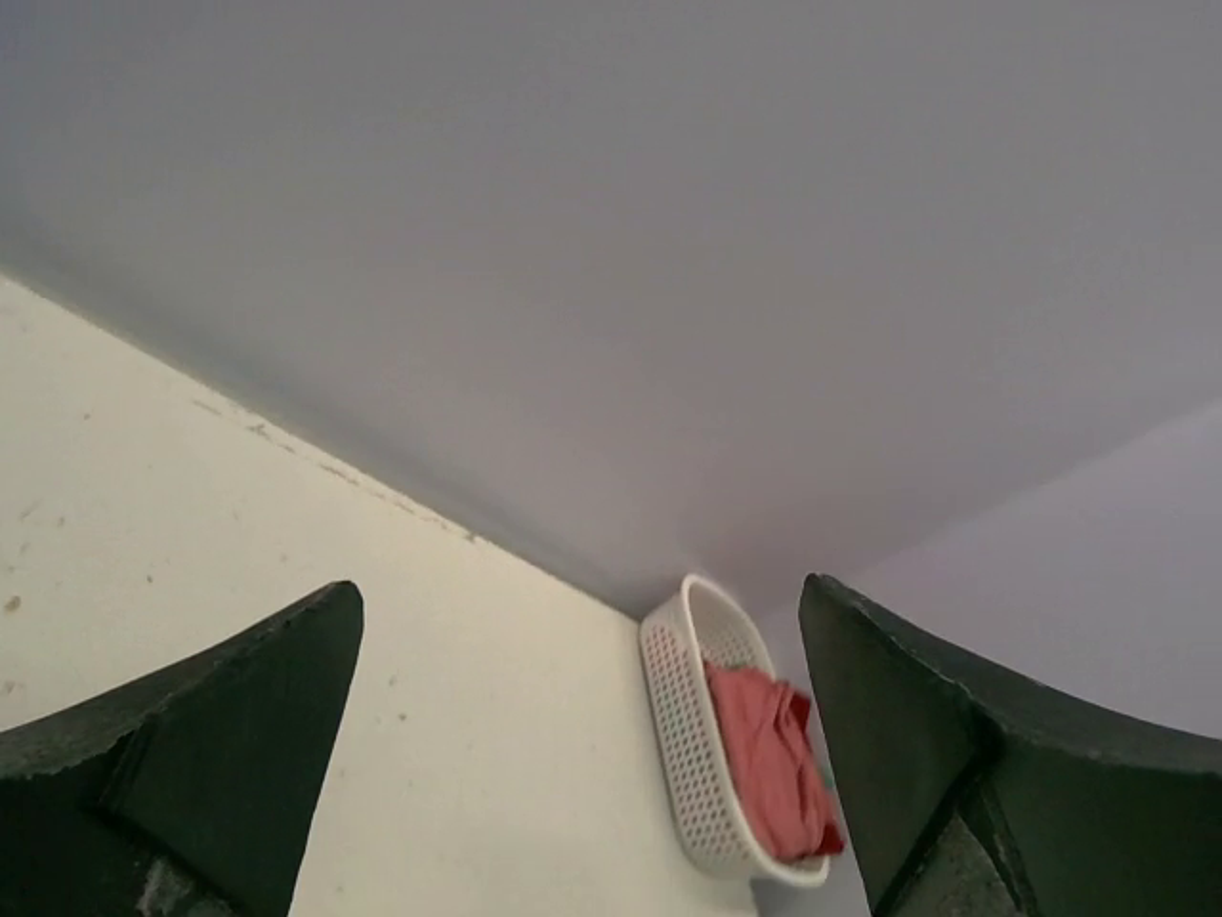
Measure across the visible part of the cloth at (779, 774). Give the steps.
Real size ≈ 21.8 cm
Edges: (753, 669), (801, 858)
Size in pixels = √((801 − 753)² + (858 − 669)²) = 195 px
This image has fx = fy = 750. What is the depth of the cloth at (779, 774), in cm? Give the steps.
Depth = focal length × real size ÷ size in pixels = 750 × 21.8 ÷ 195 = 83.8 cm
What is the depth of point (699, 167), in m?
0.508
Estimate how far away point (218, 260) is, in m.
0.493
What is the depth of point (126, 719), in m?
0.081
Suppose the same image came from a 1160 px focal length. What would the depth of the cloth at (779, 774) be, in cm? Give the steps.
Depth = focal length × real size ÷ size in pixels = 1160 × 21.8 ÷ 195 = 129.7 cm
